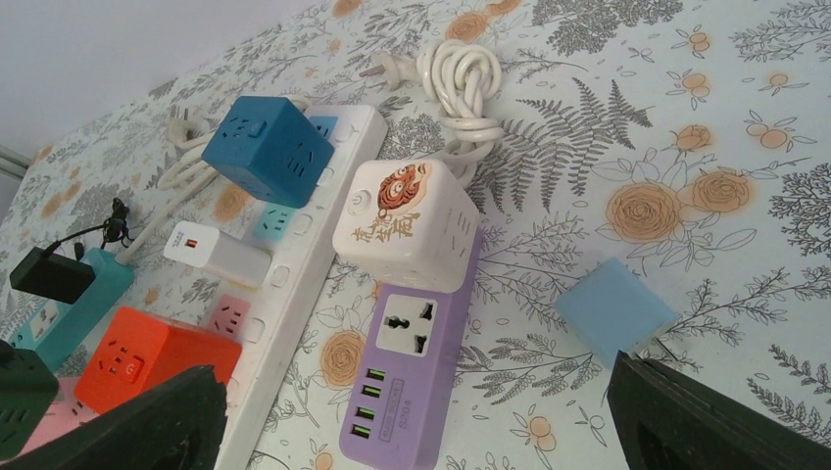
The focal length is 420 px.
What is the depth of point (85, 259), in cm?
42.6
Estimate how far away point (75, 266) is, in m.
0.40
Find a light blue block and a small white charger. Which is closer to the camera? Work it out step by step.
Light blue block: at (616, 308), depth ≈ 21.0 cm
Small white charger: at (211, 253), depth ≈ 27.2 cm
Compare the depths: 21.0 < 27.2
Closer: light blue block
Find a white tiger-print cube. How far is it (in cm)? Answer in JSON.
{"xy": [402, 225], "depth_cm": 20.4}
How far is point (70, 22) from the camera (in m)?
0.51
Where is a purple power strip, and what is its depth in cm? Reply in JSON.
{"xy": [421, 363], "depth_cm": 23.5}
